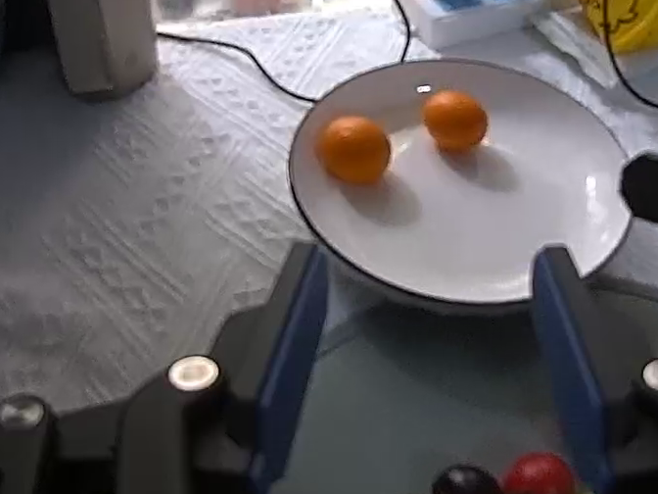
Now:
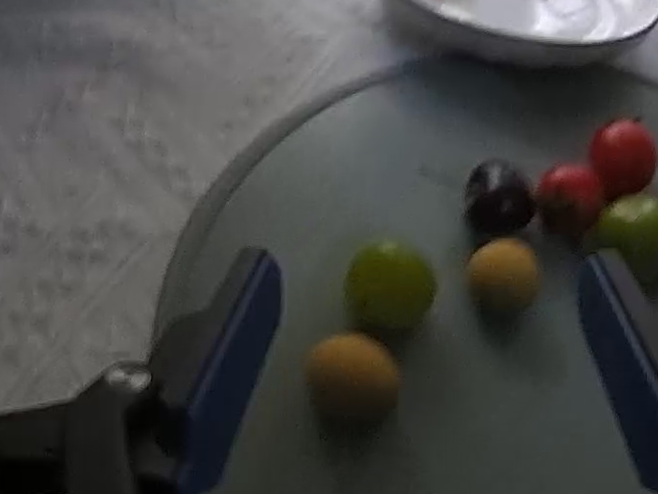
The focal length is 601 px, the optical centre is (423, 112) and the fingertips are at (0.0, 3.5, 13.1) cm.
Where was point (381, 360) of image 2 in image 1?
out of view
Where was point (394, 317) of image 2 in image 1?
out of view
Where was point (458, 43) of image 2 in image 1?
[408, 303]
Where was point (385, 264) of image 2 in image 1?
out of view
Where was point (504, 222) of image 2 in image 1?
out of view
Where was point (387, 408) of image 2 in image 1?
out of view
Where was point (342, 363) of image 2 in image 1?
out of view
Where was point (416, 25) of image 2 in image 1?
[360, 281]
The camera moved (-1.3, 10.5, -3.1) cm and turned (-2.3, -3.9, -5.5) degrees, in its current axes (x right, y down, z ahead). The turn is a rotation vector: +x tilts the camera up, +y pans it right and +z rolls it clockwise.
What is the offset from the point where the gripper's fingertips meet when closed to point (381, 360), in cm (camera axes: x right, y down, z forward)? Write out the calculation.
Match in image 1: out of view, so can't triangulate
Estimated depth ≈ 16.1 cm
Right of the camera ≈ -1.2 cm
Down from the camera ≈ 7.1 cm
Offset = (right, down, depth) - fingertips = (-1.2, 7.1, 16.1) - (0.0, 3.5, 13.1) = (-1.2, 3.6, 3.0) cm
Is that point where the fingertips would close? no
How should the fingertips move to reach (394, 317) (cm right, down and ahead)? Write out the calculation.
Match in image 1: out of view, so can't triangulate
Estimated depth ≈ 17.8 cm
Right of the camera ≈ -0.9 cm
Down from the camera ≈ 6.3 cm
Offset = (right, down, depth) - fingertips = (-0.9, 6.3, 17.8) - (0.0, 3.5, 13.1) = (-0.9, 2.8, 4.7) cm
Is that point where the fingertips would close? no
